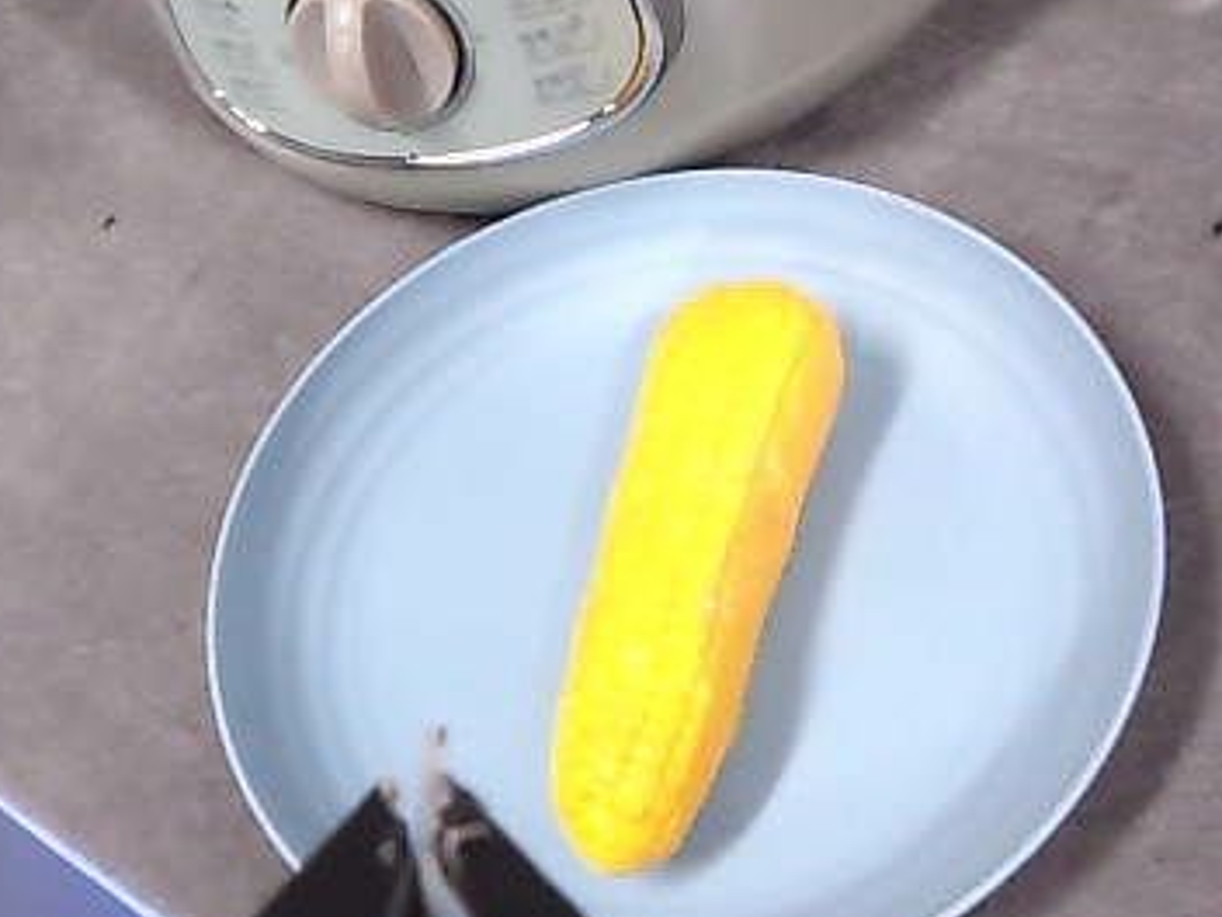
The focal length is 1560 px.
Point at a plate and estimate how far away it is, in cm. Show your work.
Pixel: (959, 637)
Opposite edges: (275, 411), (1119, 721)
Span in the image = √((1119 - 275)² + (721 - 411)²) = 899 px
True span ≈ 19.9 cm
Distance from the camera = focal length × true span / span in the image = 1560 × 19.9 / 899 = 34.5 cm
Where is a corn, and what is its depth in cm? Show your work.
Pixel: (734, 411)
Opposite edges: (592, 863), (773, 283)
Span in the image = √((773 - 592)² + (863 - 283)²) = 608 px
True span ≈ 13.0 cm
Distance from the camera = focal length × true span / span in the image = 1560 × 13.0 / 608 = 33.4 cm
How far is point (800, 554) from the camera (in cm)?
34.1
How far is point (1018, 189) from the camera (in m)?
0.376
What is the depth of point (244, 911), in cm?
34.1
